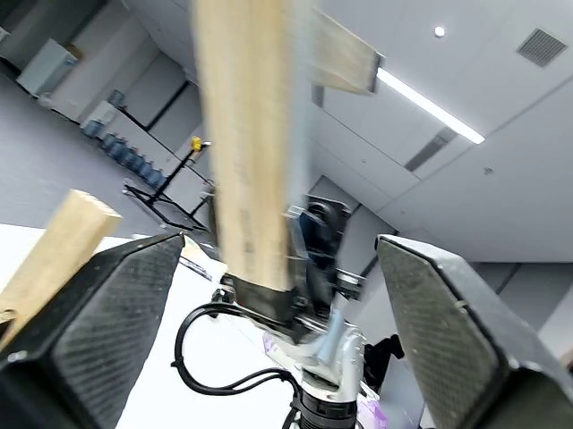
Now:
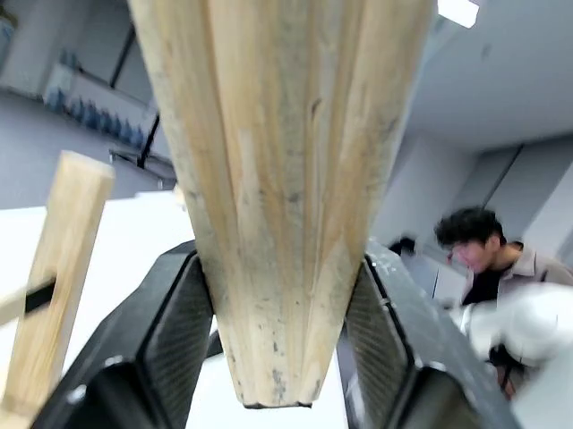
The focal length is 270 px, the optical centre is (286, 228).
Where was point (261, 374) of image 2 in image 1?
out of view
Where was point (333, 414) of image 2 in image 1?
out of view
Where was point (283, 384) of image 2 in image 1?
out of view
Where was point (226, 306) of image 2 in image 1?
moved
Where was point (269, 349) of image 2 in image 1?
out of view
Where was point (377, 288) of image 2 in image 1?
on the gripper
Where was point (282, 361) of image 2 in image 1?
out of view
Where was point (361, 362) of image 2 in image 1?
on the gripper
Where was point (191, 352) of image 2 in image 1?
on the gripper
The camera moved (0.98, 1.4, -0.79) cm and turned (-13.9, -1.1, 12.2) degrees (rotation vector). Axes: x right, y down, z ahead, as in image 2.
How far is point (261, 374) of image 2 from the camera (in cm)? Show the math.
In image 1: out of view, so can't triangulate
Depth by eye: about 10.2 cm
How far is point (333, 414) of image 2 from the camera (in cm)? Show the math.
In image 1: out of view, so can't triangulate
Depth by eye: about 42.1 cm
